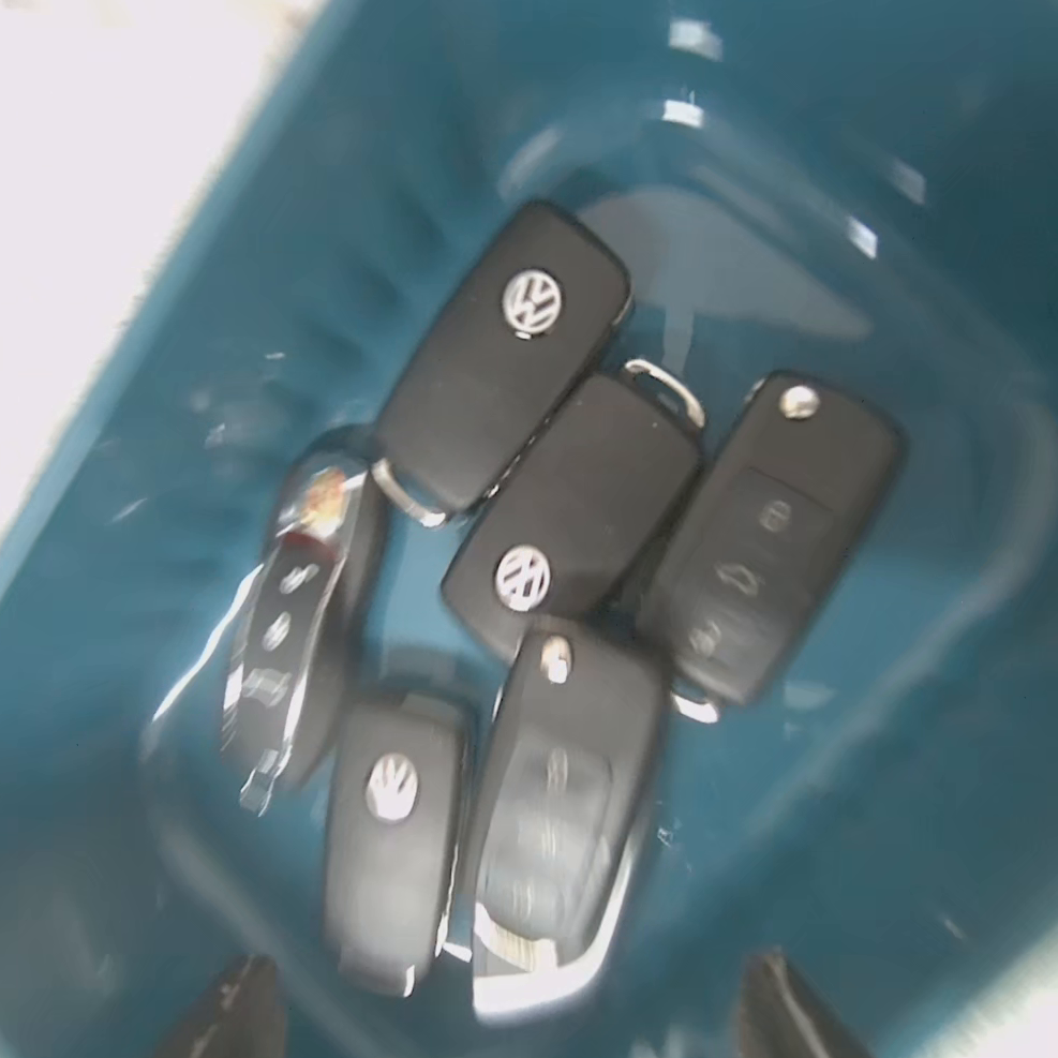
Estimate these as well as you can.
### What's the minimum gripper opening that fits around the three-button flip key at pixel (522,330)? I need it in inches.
1.3

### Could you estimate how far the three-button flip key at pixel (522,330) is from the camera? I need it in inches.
6.3

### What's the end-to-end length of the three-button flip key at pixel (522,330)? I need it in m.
0.072

